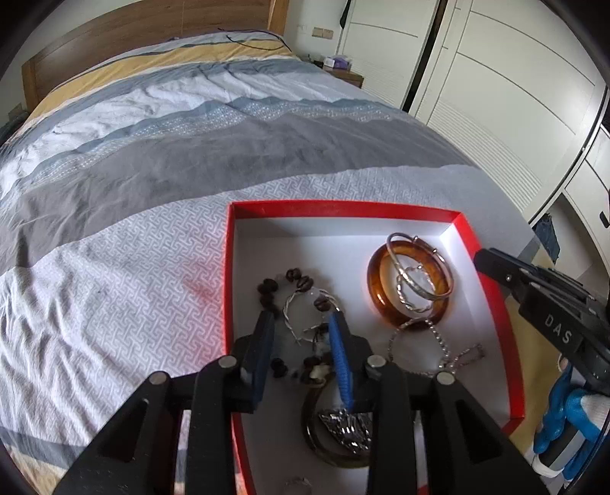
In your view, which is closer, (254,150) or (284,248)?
(284,248)

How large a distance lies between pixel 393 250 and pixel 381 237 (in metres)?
0.021

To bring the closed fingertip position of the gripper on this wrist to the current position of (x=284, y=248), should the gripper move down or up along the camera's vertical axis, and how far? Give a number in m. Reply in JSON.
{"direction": "up", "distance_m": 0.041}

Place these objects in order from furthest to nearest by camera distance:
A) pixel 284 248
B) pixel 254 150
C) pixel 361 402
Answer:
pixel 254 150 → pixel 284 248 → pixel 361 402

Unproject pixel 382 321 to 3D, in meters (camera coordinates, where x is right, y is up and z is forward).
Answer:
(0.056, -0.046, 0.153)

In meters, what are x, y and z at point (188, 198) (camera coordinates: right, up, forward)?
(-0.099, 0.051, 0.183)

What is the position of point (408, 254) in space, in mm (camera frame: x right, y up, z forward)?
(88, 1, 182)

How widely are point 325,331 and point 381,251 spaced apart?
0.077 meters

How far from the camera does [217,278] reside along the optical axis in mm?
150

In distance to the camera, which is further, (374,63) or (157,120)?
(374,63)

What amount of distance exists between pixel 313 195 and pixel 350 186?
0.042 meters

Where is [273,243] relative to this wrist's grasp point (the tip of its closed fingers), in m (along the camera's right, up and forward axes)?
(-0.021, 0.044, 0.039)

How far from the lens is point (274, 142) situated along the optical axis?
250 millimetres

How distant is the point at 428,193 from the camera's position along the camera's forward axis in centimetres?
24.0

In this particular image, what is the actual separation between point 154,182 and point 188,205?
0.059 metres

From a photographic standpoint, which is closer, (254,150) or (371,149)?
(254,150)

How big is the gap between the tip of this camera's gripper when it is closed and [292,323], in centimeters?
1.5

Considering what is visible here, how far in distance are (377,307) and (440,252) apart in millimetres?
97

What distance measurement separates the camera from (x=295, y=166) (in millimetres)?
225

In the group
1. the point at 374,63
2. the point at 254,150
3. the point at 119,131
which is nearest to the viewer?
the point at 254,150

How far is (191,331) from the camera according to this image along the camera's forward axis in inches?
5.04

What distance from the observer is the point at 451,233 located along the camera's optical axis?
194 mm

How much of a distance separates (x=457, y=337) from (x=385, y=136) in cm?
31.2

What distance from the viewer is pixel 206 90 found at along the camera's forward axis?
376 millimetres

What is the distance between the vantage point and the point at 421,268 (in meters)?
0.182

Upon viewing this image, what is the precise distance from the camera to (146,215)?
0.167 m

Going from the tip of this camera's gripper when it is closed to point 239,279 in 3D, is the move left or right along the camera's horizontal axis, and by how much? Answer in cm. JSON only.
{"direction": "left", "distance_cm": 4.1}
